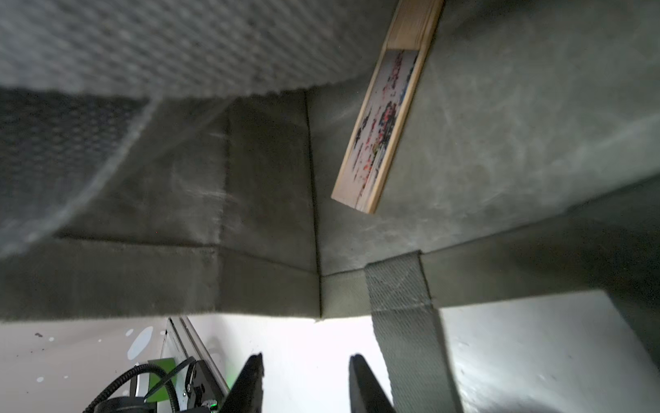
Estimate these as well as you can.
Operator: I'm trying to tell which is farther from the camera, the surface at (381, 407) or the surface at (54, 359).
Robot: Looks like the surface at (54, 359).
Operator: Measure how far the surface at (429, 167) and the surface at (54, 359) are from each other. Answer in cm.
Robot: 66.1 centimetres or so.
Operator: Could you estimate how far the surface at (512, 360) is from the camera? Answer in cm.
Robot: Roughly 13.4 centimetres.
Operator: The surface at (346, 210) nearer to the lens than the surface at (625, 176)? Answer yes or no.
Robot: no
